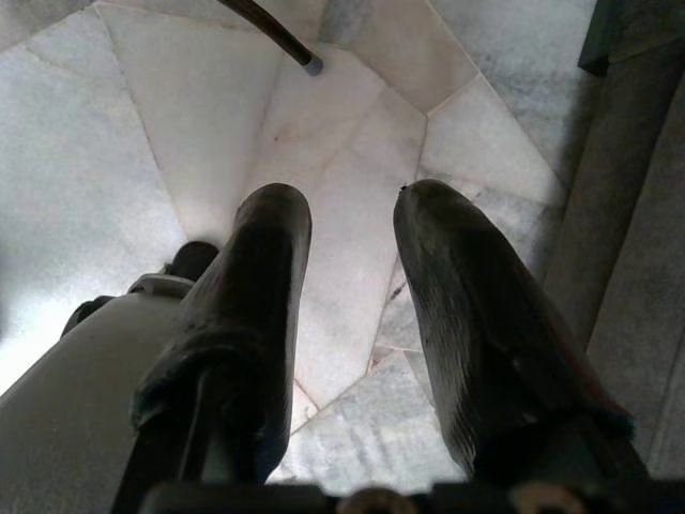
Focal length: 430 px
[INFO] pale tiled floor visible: 1
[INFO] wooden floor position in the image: wooden floor not found
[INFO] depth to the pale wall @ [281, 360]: not in frame
